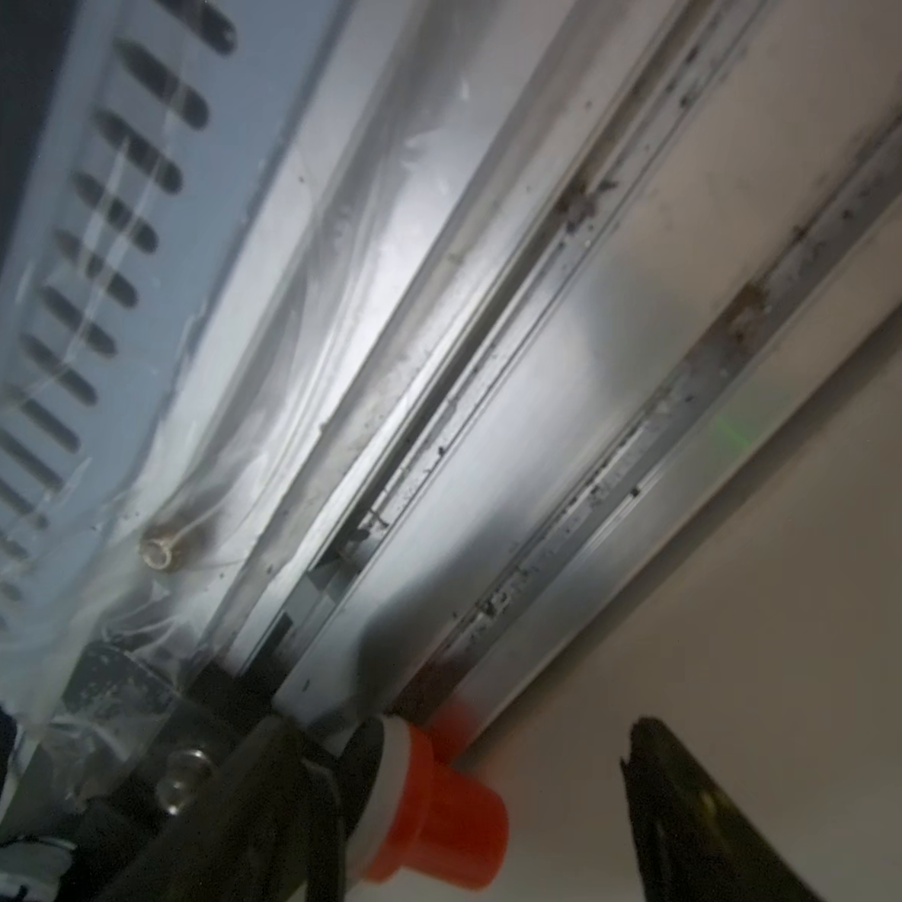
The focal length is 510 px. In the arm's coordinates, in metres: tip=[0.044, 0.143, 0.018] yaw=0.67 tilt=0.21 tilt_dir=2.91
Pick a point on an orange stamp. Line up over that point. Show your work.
Orange stamp: at (439, 824)
Spot straight below the gripper: (473, 687)
Error right in the image ≈ -0.005 m
Error up in the image ≈ -0.015 m
Image right, in the arm's axes = (cos(yaw), sin(yaw)) = (cos(0.67), sin(0.67)) = (0.784, 0.621)
Image up, in the arm's axes = (-sin(yaw), cos(yaw)) = (-0.621, 0.784)
Move = error right × image right + error up × image up = -0.005 × (0.784, 0.621) + (-0.015) × (-0.621, 0.784) = (0.005, -0.015) m
New position = tip + move = (0.044, 0.143) + (0.005, -0.015) = (0.049, 0.128) m
Length of the move = √(0.005² + (-0.015)²) = 0.016 m
Lined up before moving (within 0.02 m)? 0.016 < 0.02, so yes
